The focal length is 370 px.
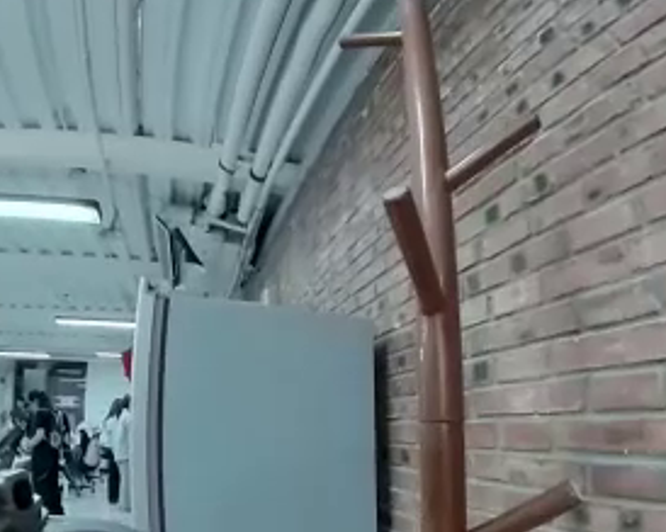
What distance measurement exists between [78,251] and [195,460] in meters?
3.851

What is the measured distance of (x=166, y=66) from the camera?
1857mm

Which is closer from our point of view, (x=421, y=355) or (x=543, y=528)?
(x=421, y=355)

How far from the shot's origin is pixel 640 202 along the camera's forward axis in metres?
0.404

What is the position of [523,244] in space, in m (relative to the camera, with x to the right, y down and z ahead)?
(0.321, -0.050, 0.590)

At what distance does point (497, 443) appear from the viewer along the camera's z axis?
53.6cm

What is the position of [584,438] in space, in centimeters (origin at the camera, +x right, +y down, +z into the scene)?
(34.9, 21.9, 39.2)

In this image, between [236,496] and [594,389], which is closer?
[594,389]

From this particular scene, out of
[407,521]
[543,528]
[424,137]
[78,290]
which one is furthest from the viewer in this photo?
[78,290]

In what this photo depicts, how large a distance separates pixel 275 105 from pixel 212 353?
121.0cm

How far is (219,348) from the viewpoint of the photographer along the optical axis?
2.450 ft

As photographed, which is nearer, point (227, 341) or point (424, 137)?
point (424, 137)

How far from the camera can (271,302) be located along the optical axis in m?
2.406

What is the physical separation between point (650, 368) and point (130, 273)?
411.2 centimetres

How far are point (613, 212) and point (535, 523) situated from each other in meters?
0.454

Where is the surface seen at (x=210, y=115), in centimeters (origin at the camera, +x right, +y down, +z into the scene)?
(-71.6, -90.3, 219.1)

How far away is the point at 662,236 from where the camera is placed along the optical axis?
36.6 centimetres

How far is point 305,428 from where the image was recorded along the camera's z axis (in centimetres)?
74.8

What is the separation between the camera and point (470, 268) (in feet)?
2.326

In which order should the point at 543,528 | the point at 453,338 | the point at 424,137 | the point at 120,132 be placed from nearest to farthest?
the point at 453,338, the point at 424,137, the point at 543,528, the point at 120,132

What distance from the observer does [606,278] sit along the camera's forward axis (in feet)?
1.410

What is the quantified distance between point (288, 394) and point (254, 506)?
252 millimetres

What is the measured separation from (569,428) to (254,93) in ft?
5.230
